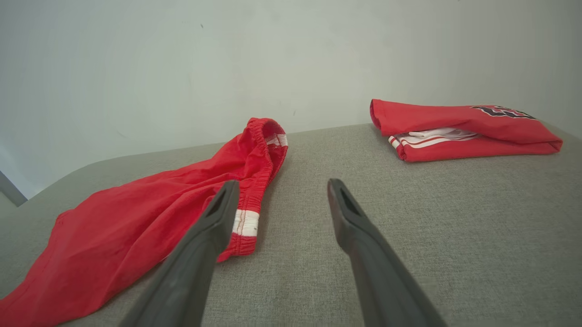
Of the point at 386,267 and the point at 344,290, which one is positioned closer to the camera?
the point at 386,267

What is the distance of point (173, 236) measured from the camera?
0.20m

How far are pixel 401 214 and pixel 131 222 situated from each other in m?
0.26

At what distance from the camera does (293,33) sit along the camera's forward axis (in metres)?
0.49

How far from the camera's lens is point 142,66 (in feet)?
1.85

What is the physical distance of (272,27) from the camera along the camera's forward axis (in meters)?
0.49

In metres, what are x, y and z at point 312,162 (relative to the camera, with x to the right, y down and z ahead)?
(0.032, 0.001, 0.316)

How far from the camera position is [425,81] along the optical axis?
0.51m

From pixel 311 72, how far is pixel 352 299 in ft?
1.58

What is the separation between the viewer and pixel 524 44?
44.5 cm

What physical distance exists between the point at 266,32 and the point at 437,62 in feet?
1.26

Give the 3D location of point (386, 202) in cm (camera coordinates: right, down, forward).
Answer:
(9.8, 4.2, 22.7)

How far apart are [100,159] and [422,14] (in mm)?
991

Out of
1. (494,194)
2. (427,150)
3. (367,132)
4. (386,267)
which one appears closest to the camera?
(386,267)

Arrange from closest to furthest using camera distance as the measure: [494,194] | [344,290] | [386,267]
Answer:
[386,267] → [344,290] → [494,194]

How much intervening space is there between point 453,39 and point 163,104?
0.72 meters

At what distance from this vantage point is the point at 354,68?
0.51 meters

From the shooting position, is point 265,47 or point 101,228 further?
point 265,47

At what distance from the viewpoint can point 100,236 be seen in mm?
217

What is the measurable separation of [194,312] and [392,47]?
56.9 centimetres

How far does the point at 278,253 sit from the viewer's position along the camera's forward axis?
0.20 meters

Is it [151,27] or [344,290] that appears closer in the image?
[344,290]

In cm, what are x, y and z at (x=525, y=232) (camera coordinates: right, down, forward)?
(19.3, 5.8, 17.4)
